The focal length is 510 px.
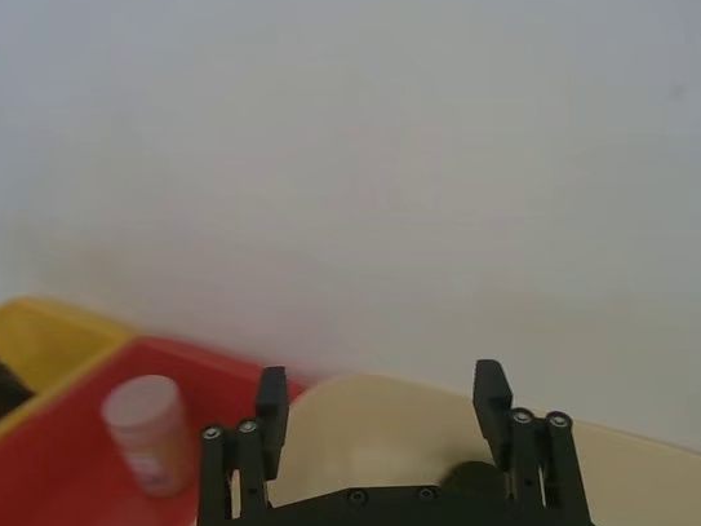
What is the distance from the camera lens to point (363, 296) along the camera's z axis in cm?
34.7

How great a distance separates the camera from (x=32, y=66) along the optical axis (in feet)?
1.226

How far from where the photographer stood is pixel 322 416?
0.367m

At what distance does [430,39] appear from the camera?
24.4 cm

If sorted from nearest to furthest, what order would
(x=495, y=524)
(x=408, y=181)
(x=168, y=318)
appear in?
(x=495, y=524) < (x=408, y=181) < (x=168, y=318)

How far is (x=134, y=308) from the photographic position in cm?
47.1

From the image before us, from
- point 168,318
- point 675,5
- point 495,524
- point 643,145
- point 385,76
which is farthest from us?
point 168,318

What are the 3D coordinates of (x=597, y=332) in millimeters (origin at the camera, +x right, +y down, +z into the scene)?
(139, 39, 281)

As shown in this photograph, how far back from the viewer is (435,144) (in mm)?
269

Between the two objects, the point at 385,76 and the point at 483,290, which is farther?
the point at 483,290

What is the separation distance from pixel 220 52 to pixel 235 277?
0.541ft

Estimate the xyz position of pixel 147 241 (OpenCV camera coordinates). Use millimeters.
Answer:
(-166, -18, 418)

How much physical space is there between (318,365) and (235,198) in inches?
5.73

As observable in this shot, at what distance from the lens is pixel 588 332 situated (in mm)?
284

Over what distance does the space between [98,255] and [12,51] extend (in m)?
0.171

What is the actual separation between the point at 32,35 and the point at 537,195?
356mm

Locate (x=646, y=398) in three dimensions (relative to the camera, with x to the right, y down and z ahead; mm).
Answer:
(171, 79, 287)

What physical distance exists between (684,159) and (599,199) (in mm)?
39

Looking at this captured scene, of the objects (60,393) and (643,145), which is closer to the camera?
(643,145)

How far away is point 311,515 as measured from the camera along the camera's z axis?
109 millimetres

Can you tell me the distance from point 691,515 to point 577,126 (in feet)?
0.800

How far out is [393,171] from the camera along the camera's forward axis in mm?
288

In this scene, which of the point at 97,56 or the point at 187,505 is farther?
the point at 187,505
